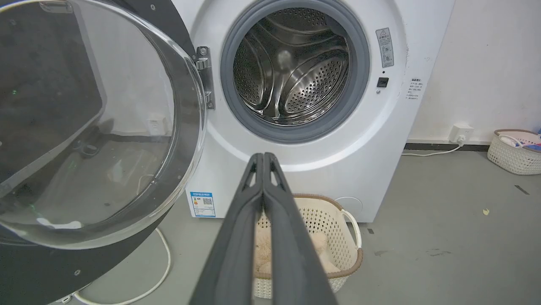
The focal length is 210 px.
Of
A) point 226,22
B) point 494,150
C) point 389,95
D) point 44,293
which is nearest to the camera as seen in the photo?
point 44,293

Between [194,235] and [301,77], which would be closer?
[194,235]

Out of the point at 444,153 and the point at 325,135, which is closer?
the point at 325,135

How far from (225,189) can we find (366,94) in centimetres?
45.8

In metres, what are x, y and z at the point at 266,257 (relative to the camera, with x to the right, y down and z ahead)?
(-0.005, 0.266, 0.495)

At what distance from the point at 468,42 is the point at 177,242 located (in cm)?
141.8

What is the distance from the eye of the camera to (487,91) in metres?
0.974

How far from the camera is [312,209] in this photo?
2.047 feet

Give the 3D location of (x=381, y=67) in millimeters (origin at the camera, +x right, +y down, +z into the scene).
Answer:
(249, -177, 455)

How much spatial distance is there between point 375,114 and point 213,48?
0.409 metres

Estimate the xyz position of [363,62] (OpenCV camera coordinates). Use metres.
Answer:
(0.207, -0.183, 0.449)

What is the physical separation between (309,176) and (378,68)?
1.040 ft

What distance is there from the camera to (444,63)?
92.4cm

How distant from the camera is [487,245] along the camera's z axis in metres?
0.632

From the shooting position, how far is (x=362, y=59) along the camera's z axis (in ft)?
1.461

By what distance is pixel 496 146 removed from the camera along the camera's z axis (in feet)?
3.372

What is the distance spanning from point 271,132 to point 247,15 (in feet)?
0.890

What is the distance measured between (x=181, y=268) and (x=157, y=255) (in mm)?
94

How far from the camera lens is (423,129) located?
1076mm

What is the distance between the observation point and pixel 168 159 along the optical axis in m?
0.358

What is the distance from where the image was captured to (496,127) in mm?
1064

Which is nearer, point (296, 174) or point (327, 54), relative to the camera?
point (296, 174)

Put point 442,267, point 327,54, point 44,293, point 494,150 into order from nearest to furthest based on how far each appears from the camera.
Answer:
point 44,293 < point 442,267 < point 327,54 < point 494,150
